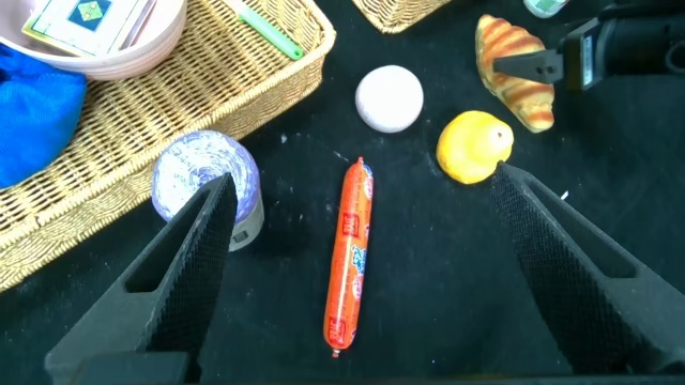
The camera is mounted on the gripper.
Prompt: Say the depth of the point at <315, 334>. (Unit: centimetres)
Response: 30.1

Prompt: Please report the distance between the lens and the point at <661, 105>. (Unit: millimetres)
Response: 465

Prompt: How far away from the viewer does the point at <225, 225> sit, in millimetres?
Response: 115

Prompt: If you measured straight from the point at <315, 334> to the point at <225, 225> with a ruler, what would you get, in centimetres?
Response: 21.8

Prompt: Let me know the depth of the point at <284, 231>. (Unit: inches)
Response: 12.6

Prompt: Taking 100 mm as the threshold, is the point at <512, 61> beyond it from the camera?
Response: yes

